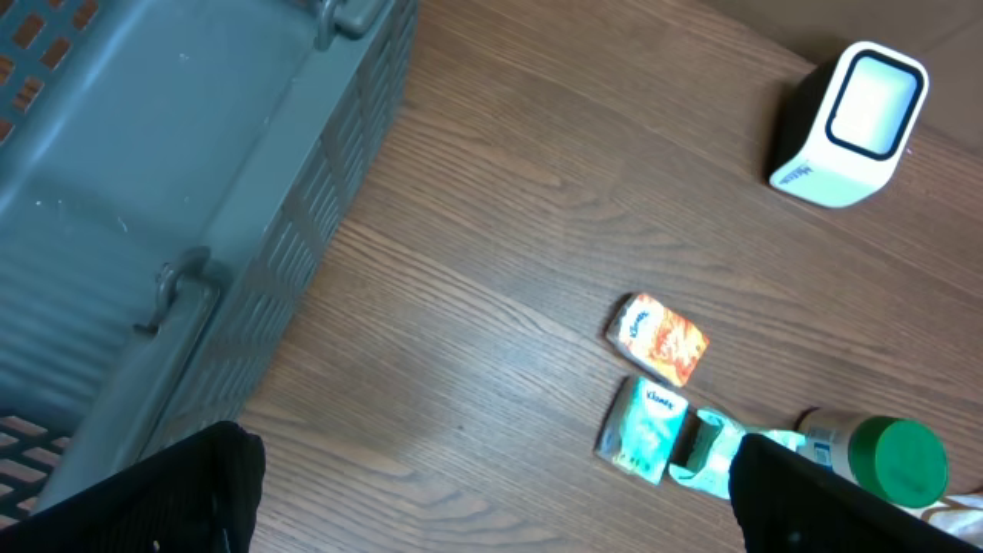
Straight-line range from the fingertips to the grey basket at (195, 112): 41 centimeters.
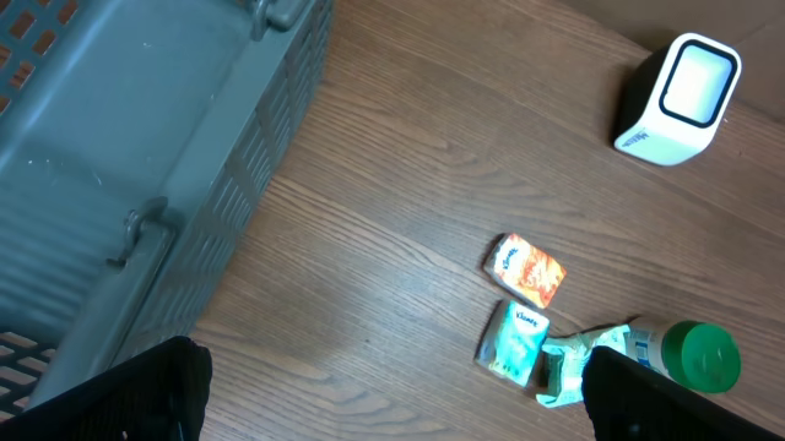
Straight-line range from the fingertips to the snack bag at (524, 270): 36 centimeters.
